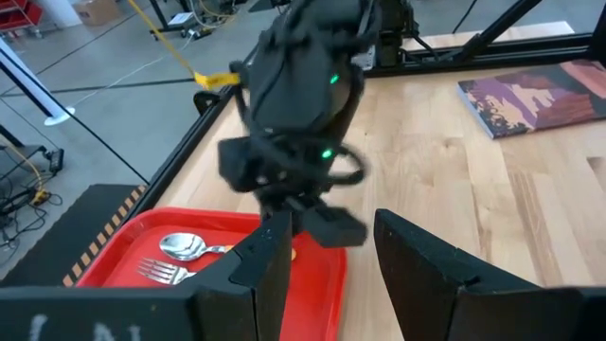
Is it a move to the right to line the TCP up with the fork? No
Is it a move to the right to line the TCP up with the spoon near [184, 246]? No
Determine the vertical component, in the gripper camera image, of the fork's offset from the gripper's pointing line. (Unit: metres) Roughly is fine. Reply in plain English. In the gripper's frame, the fork sits relative to its pointing line, up or down, at 0.22 m down.
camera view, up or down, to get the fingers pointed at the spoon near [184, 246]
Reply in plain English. In this camera frame, the fingers aim at the spoon near [184, 246] once they move down.
